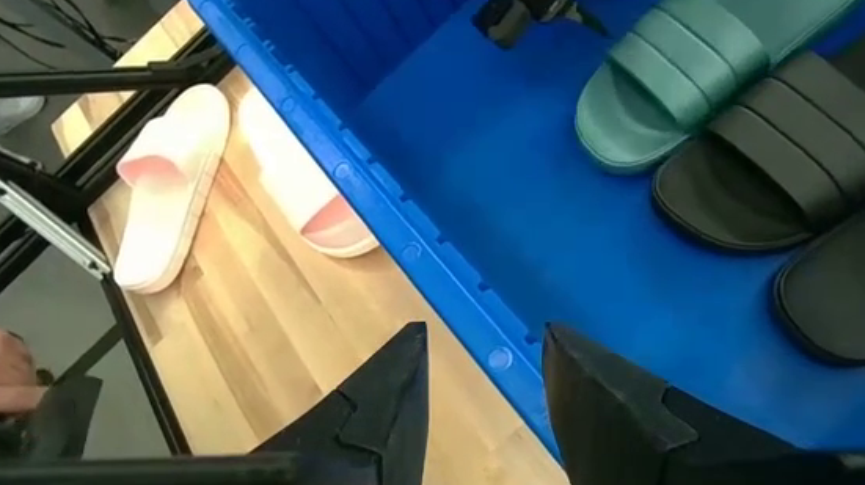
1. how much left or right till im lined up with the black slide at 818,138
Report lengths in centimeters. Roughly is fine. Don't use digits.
Twenty-two centimetres right.
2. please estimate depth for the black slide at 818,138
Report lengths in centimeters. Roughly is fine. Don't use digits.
Thirty-two centimetres.
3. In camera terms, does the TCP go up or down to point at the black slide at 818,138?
Up.
